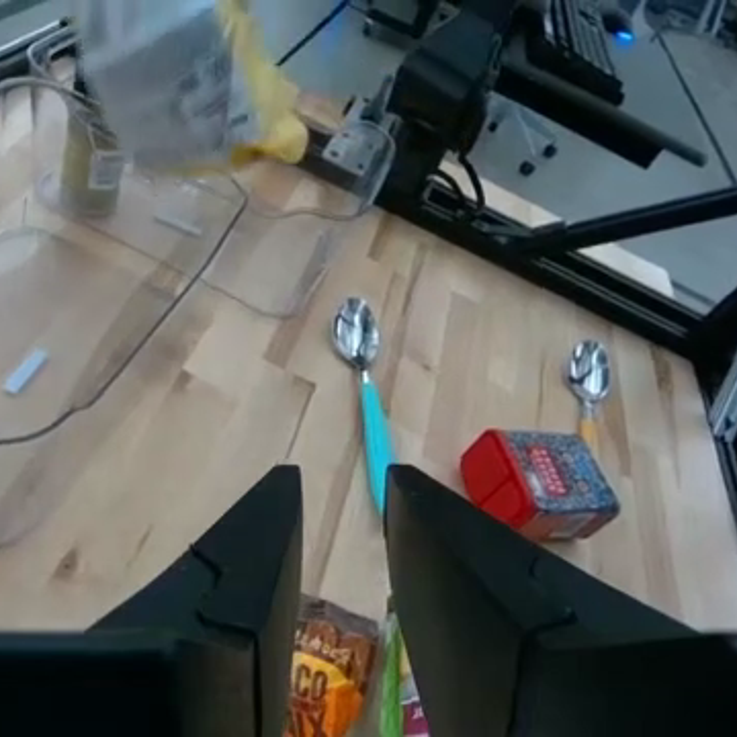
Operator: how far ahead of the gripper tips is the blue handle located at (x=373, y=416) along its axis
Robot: 0.326 meters.
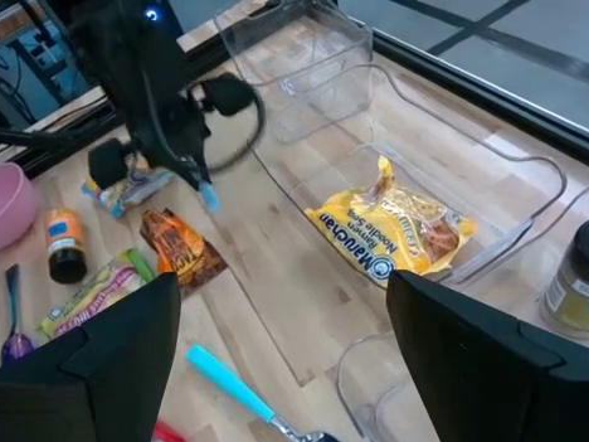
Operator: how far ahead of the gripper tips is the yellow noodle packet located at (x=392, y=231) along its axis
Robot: 0.256 meters.
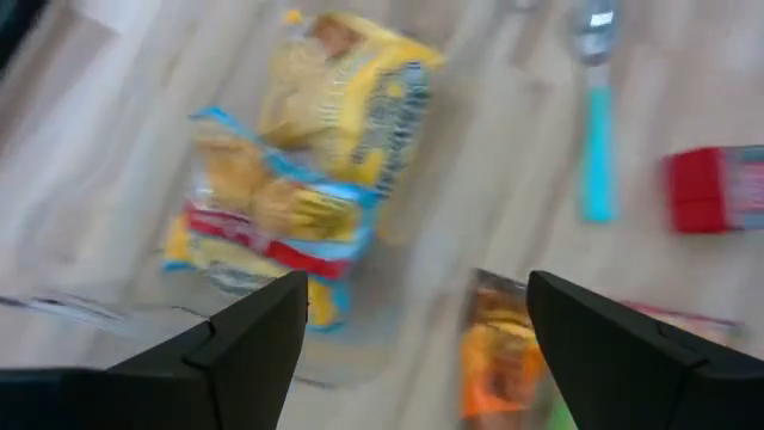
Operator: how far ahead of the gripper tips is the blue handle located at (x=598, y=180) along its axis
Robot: 0.199 meters.
